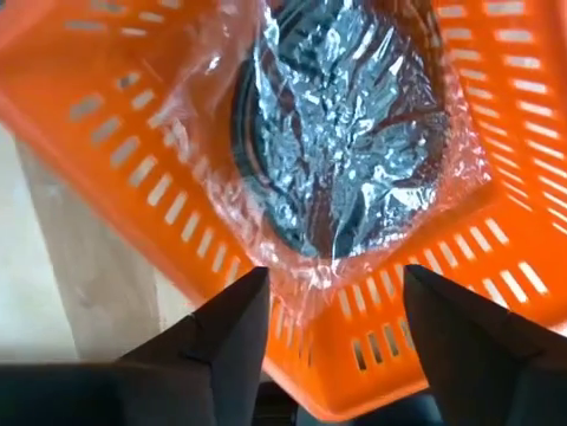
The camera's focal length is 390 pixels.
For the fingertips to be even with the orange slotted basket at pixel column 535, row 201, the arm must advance 2.8 centimeters.
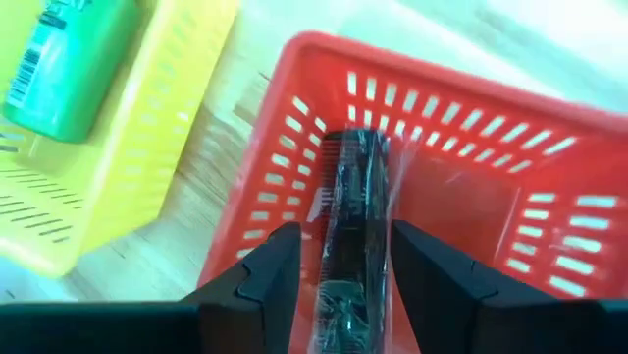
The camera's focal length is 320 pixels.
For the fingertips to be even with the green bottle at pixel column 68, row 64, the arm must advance 6.4 centimeters.
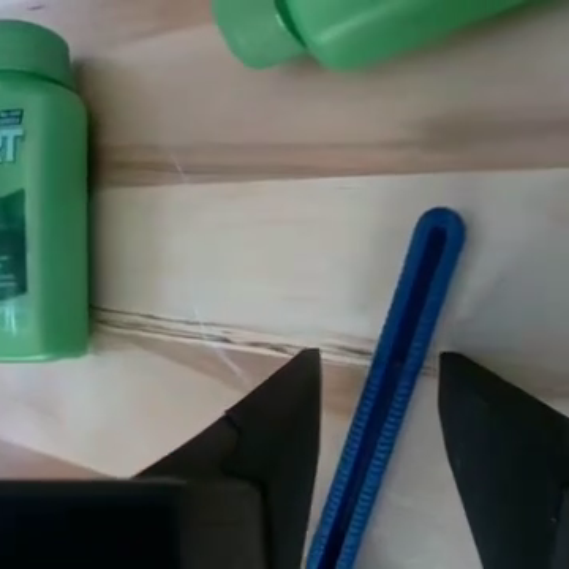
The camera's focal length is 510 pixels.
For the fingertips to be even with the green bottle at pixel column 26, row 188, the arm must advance 1.9 centimeters.
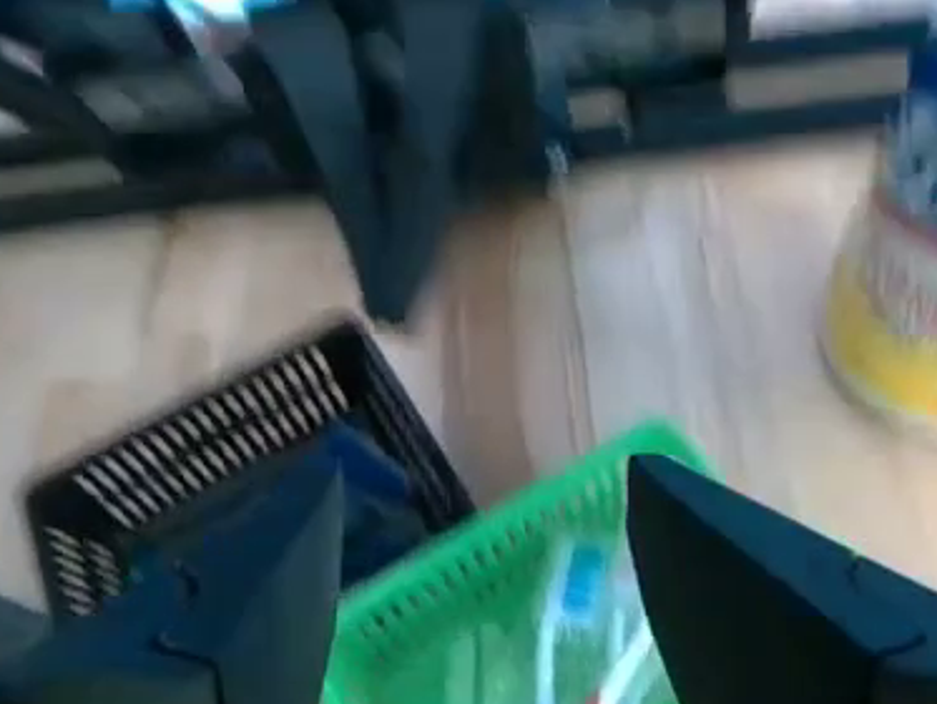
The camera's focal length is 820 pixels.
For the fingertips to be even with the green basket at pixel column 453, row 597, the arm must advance 13.6 centimeters.
